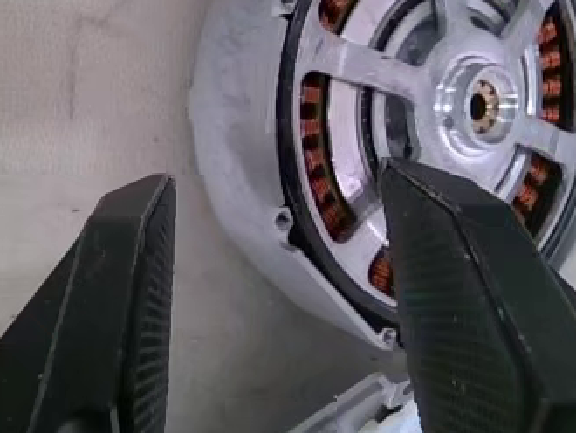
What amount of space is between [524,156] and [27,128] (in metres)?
0.10

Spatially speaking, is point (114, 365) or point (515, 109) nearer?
point (114, 365)

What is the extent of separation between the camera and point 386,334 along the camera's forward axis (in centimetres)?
13.2

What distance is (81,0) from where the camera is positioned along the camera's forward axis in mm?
116

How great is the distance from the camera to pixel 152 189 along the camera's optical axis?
8.9 centimetres

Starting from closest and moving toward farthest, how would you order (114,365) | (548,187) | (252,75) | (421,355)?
(114,365) < (421,355) < (252,75) < (548,187)

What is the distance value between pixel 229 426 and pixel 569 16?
0.376 feet

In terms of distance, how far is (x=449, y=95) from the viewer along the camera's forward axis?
0.428 ft

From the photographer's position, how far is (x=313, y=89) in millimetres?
119

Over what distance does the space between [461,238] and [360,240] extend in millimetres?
54

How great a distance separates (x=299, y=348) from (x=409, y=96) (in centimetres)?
6.0

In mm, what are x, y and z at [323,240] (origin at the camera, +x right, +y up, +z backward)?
(6, -4, -124)

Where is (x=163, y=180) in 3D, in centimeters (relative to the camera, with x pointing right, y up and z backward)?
(-1.7, 0.5, -9.4)

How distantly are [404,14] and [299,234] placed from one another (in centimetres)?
4.6

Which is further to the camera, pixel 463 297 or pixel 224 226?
pixel 224 226

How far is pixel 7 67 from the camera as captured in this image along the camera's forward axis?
0.363 ft

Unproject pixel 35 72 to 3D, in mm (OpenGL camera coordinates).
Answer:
(-44, 25, -114)

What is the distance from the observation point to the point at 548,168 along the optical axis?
16.0 cm

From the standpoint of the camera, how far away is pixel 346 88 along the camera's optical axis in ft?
0.40

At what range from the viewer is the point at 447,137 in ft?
0.43

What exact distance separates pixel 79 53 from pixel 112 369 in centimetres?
7.3

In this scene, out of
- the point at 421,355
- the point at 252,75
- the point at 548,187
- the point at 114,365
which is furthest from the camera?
the point at 548,187

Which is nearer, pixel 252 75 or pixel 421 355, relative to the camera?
pixel 421 355
